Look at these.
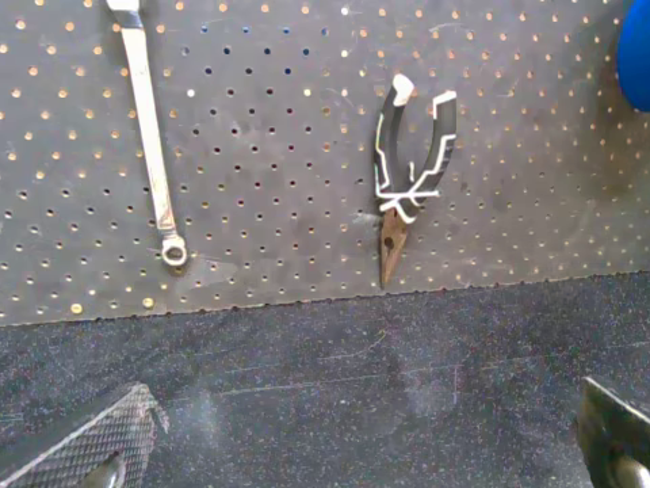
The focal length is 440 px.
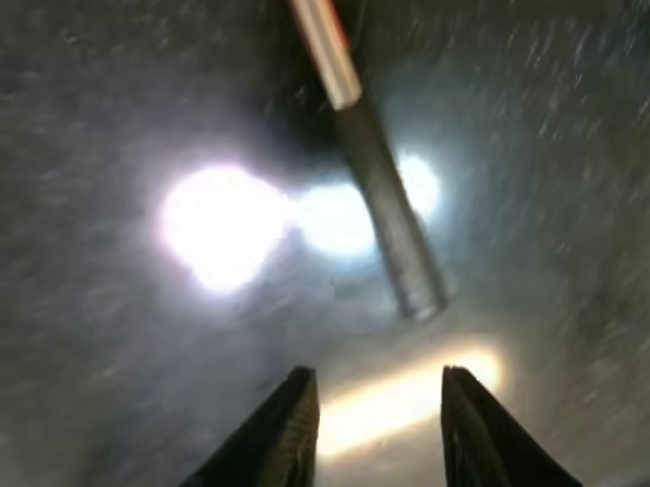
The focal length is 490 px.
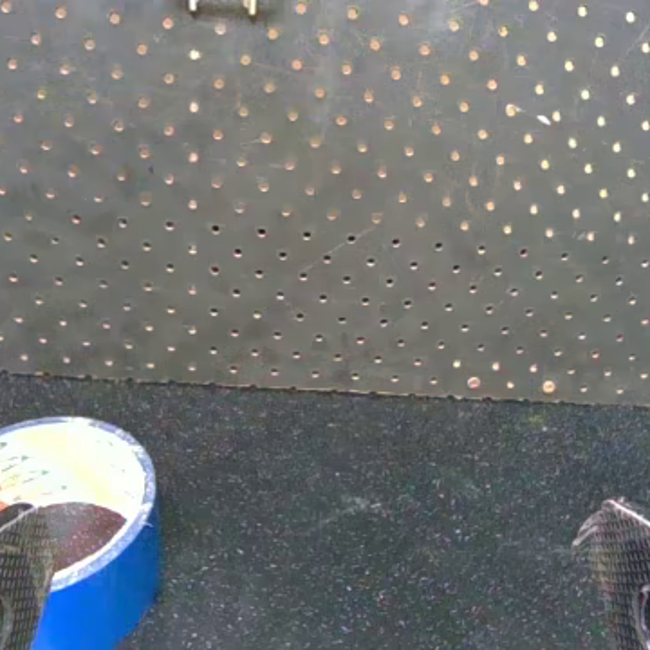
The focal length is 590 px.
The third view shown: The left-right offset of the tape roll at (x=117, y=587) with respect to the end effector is three inches to the left.
